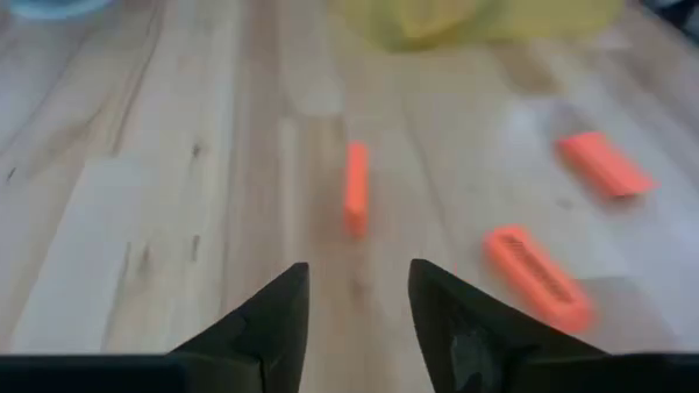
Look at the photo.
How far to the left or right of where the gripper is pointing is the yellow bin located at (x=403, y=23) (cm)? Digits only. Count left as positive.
-5.0

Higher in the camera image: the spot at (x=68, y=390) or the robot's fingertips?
The robot's fingertips

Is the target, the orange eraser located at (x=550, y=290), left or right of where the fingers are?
right

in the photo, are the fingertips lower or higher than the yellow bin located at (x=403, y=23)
Lower

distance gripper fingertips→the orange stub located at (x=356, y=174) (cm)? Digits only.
11.6

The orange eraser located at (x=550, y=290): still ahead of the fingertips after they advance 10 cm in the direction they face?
No

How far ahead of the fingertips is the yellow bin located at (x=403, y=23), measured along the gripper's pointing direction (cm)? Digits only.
24.9

